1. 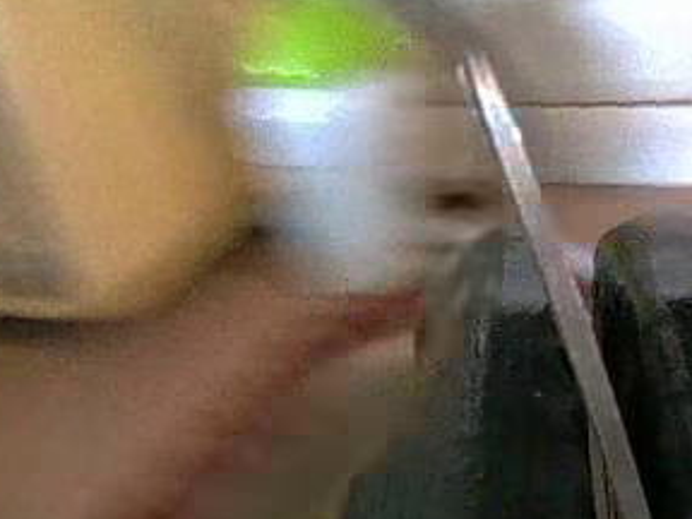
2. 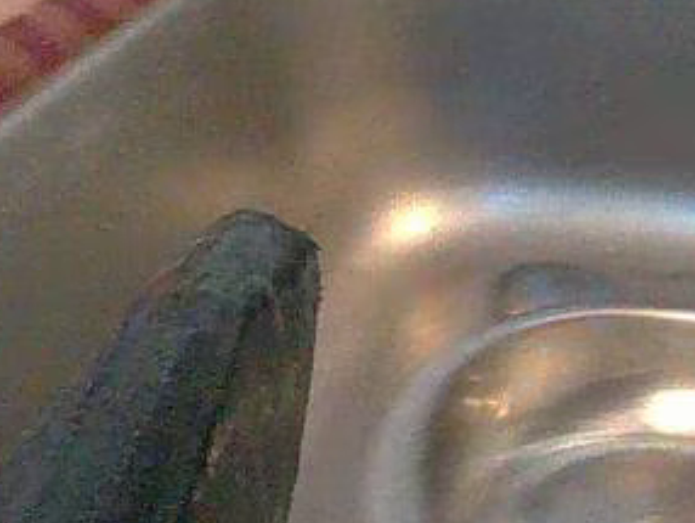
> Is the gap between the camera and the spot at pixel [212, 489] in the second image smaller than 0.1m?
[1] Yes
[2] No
1
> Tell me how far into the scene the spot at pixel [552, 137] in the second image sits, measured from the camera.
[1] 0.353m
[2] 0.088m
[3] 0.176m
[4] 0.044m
1
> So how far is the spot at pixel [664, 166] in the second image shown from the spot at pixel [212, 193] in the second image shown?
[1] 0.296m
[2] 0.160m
2
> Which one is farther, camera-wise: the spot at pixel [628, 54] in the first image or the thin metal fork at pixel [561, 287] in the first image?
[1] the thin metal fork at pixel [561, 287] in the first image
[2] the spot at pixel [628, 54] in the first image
2
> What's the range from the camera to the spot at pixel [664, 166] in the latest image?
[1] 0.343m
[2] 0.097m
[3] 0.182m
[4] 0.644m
1
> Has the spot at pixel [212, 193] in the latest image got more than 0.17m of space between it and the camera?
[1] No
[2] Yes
2
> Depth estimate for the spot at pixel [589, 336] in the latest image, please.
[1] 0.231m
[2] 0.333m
2
